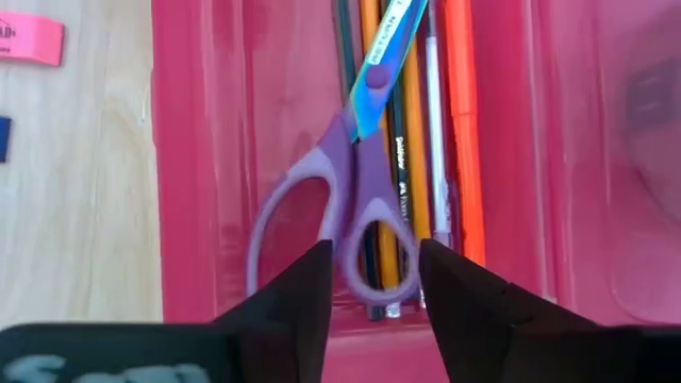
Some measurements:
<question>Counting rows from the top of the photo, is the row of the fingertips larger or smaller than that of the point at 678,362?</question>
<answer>smaller</answer>
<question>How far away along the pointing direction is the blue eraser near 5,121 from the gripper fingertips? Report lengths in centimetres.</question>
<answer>approximately 5.7 cm</answer>
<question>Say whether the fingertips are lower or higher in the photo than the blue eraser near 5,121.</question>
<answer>lower</answer>
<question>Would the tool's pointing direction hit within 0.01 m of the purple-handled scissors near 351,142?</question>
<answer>no</answer>
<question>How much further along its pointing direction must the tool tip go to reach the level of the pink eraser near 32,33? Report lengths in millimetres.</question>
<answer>approximately 68 mm</answer>
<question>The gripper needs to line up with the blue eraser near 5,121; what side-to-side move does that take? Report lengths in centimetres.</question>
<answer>left by 16.0 cm</answer>
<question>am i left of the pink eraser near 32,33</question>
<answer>no</answer>
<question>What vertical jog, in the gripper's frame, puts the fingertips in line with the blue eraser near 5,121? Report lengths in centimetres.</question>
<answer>up by 3.3 cm</answer>
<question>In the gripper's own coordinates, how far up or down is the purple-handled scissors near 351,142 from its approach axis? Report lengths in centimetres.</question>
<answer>up by 2.4 cm</answer>
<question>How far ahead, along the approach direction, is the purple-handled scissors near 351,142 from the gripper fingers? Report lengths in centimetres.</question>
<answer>approximately 5.1 cm</answer>
